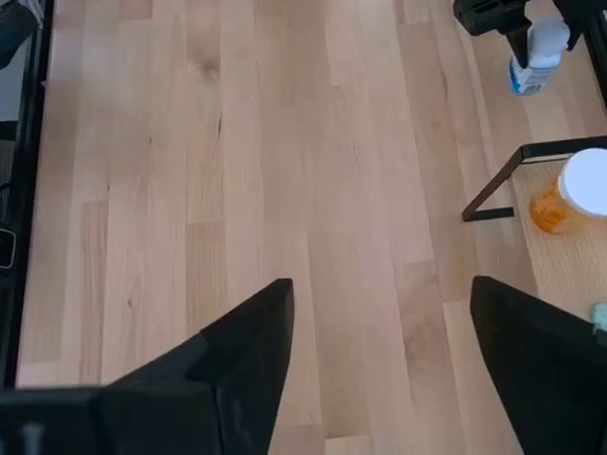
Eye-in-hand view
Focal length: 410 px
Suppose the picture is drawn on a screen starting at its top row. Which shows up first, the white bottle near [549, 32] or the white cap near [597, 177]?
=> the white bottle
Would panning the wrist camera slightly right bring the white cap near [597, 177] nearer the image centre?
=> yes
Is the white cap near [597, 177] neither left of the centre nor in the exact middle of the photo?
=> yes
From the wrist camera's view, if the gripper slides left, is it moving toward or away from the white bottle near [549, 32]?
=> away from
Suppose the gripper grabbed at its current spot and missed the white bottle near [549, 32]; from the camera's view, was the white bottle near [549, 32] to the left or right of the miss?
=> right
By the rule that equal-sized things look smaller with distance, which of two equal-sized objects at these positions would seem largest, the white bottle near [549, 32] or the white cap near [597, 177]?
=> the white cap
